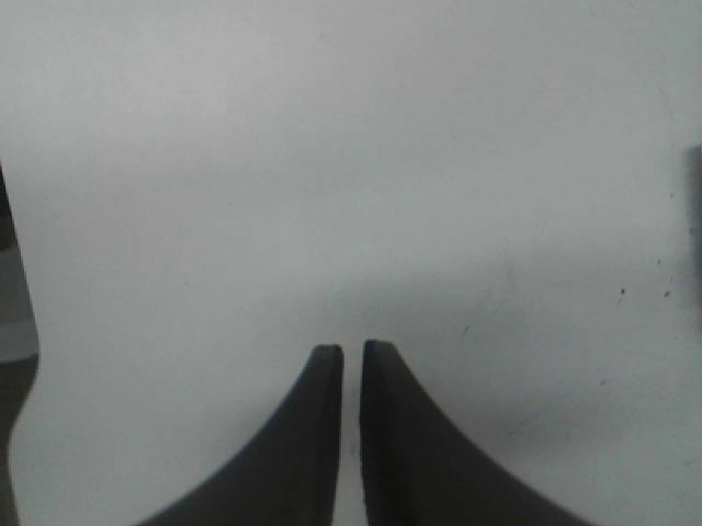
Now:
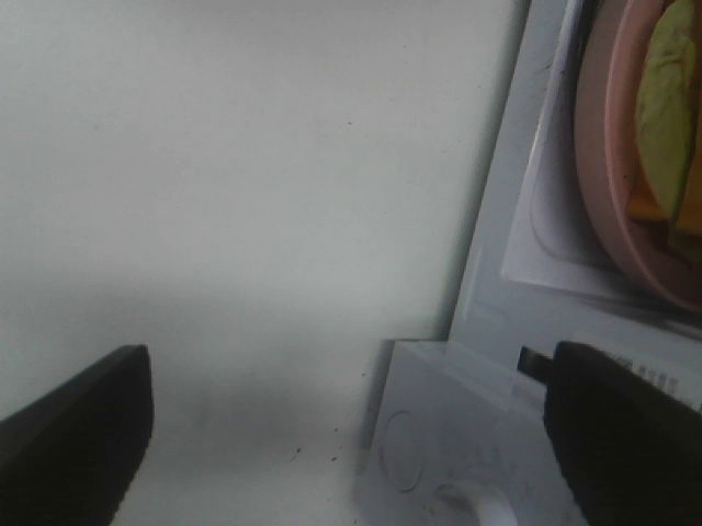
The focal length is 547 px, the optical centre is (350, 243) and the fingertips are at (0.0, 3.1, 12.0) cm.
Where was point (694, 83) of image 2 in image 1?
out of view
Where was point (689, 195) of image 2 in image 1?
out of view
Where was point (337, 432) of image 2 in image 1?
[661, 264]
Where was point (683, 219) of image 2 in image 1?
out of view
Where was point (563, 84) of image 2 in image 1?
out of view
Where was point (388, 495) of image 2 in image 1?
out of view
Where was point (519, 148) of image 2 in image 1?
out of view
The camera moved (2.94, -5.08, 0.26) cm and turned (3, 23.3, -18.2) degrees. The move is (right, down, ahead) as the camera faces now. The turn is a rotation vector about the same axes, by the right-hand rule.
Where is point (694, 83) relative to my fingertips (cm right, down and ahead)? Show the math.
Same point in image 1: out of view, so can't triangulate
Depth by eye ≈ 26.4 cm
Right of the camera ≈ 16.4 cm
Down from the camera ≈ -7.6 cm
Offset = (right, down, depth) - fingertips = (16.4, -7.6, 26.4) - (0.0, 3.1, 12.0) = (16.4, -10.7, 14.4) cm
Between the fingers? no
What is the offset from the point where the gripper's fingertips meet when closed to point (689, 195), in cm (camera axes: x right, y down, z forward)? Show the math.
Same point in image 1: out of view, so can't triangulate
Depth by eye ≈ 26.6 cm
Right of the camera ≈ 16.2 cm
Down from the camera ≈ -2.3 cm
Offset = (right, down, depth) - fingertips = (16.2, -2.3, 26.6) - (0.0, 3.1, 12.0) = (16.2, -5.4, 14.6) cm
Between the fingers? no
